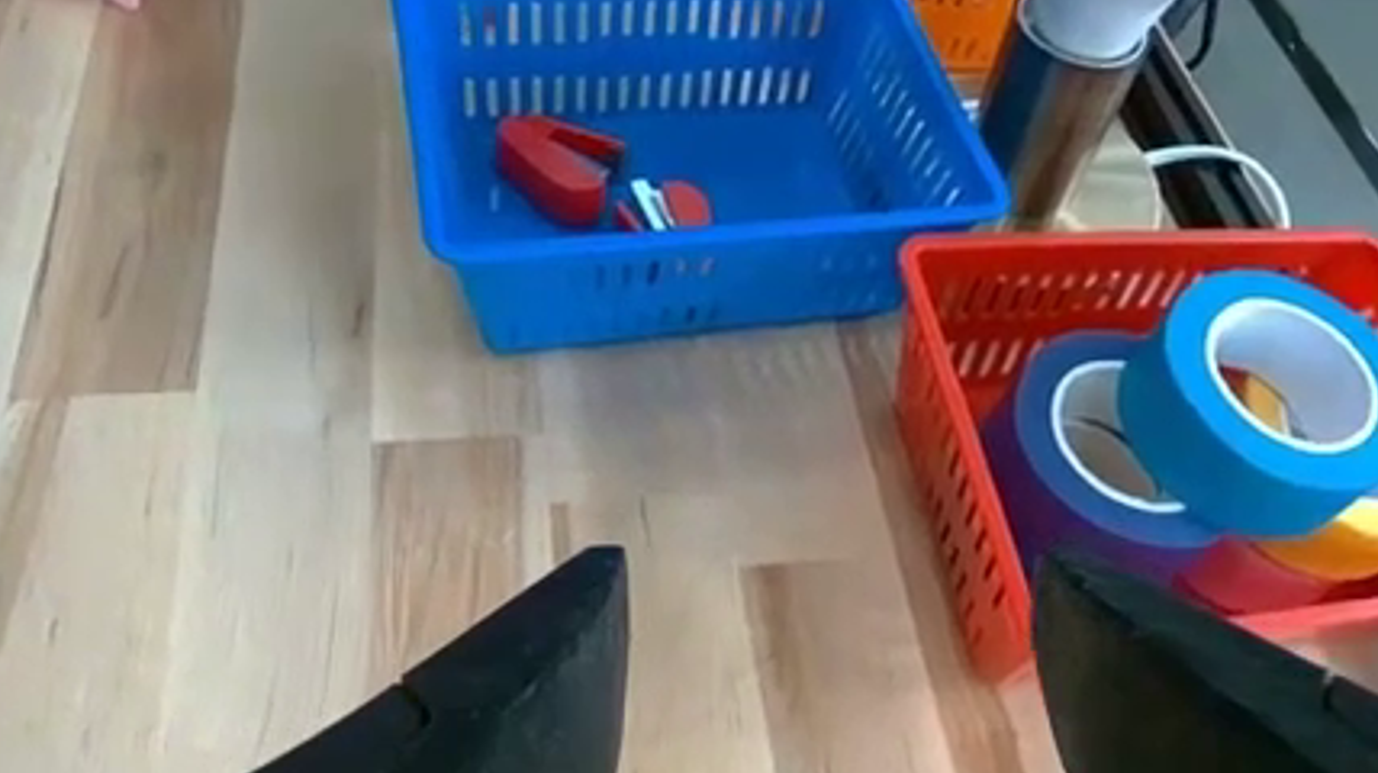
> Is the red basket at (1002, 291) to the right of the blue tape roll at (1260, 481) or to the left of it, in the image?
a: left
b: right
a: left
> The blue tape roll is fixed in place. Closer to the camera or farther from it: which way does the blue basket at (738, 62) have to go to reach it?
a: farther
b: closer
b: closer
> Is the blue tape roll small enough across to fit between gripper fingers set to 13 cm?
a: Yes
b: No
a: Yes
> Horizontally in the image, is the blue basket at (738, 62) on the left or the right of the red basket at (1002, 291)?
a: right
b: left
b: left
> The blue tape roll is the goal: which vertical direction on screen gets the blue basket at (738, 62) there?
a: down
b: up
a: down
